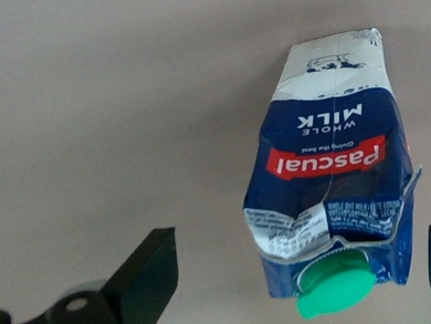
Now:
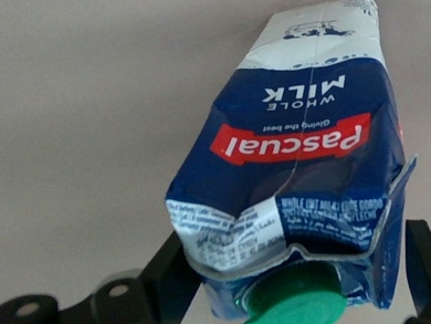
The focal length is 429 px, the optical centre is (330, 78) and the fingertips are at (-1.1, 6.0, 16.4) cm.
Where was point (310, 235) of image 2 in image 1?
[347, 229]
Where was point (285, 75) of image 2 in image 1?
[313, 104]
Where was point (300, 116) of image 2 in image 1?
[329, 139]
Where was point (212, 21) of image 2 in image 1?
[239, 53]
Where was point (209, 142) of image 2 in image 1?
[264, 163]
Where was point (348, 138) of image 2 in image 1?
[369, 156]
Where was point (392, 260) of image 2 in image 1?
[406, 248]
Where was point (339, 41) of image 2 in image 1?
[354, 73]
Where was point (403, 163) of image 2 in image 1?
[412, 172]
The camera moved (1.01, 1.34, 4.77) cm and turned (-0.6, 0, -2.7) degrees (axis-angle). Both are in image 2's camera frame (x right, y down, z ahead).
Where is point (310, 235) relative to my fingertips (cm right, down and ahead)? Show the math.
Same point in image 1: (347, 229)
Lens distortion: small
Corrected for the turn = (347, 229) rotated by (0.6, 0, 2.7) degrees = (340, 225)
Parallax in x = 340 - 310 = 30 px
Pixels from centre = 340 - 330 = 10 px
Depth = (focal length * move right - pixels from centre * move ahead) / parallax = (429 * 1.01 - 10 * 4.77) / 30 = (433.29 - 47.7) / 30 = 385.59 / 30 = 12.9 cm
Right of the camera = (x - centre x) * depth / focal length = (310 - 330) * 12.9 / 429 = -0.6 cm
Down from the camera = (y - centre y) * depth / focal length = (235 - 78) * 12.9 / 429 = 4.7 cm
Offset = (right, down, depth) - fingertips = (-0.6, 4.7, 12.9) - (-1.1, 6.0, 16.4) = (0.5, -1.3, -3.5) cm
Would closing now pinch that exact spot? maybe
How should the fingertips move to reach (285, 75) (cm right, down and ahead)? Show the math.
Same point in image 1: (313, 104)
Lens distortion: small
Corrected for the turn = (313, 104) rotated by (0.6, 0, 2.7) degrees = (312, 99)
Parallax in x = 312 - 285 = 27 px
Pixels from centre = 312 - 330 = -18 px
Depth = (focal length * move right - pixels from centre * move ahead) / parallax = (429 * 1.01 - (-18) * 4.77) / 27 = (433.29 - (-85.86)) / 27 = 519.15 / 27 = 19.2 cm
Right of the camera = (x - centre x) * depth / focal length = (285 - 330) * 19.2 / 429 = -2.0 cm
Down from the camera = (y - centre y) * depth / focal length = (75 - 78) * 19.2 / 429 = -0.1 cm
Offset = (right, down, depth) - fingertips = (-2.0, -0.1, 19.2) - (-1.1, 6.0, 16.4) = (-0.9, -6.1, 2.8) cm
Would closing now pinch that exact spot? no
